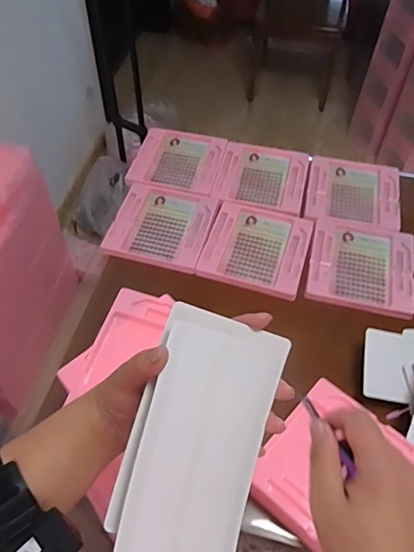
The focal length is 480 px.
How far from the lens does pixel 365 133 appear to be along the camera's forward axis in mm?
2391

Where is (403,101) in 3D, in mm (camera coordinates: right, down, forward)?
(848, -752, 2102)

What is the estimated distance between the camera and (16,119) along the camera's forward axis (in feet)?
6.455

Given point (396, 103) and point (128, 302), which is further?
point (396, 103)

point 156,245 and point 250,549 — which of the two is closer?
point 156,245

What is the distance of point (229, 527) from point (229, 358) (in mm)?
134

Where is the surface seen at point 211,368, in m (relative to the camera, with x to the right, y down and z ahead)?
(0.003, 0.073, 0.373)

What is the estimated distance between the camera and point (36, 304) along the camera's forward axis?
1583 millimetres

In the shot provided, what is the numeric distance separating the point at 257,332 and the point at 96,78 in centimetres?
205.0

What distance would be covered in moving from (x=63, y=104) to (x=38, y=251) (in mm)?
896

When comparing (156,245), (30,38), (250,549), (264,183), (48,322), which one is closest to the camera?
(156,245)

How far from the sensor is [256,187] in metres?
1.064

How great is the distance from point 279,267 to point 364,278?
0.158m

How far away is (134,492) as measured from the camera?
33.3 cm

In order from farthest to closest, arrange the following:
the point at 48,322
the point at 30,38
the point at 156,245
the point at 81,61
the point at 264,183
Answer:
the point at 81,61
the point at 30,38
the point at 48,322
the point at 264,183
the point at 156,245

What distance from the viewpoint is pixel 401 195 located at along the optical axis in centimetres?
103.2

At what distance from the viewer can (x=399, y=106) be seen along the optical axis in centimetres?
213.8

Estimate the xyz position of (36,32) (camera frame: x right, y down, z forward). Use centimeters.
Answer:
(-67.7, -96.9, 191.4)

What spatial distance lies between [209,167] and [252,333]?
73.8cm

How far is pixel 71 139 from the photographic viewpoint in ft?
7.101

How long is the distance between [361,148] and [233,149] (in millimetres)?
1526

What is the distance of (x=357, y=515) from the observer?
1.012 ft

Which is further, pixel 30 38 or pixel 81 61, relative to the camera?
pixel 81 61
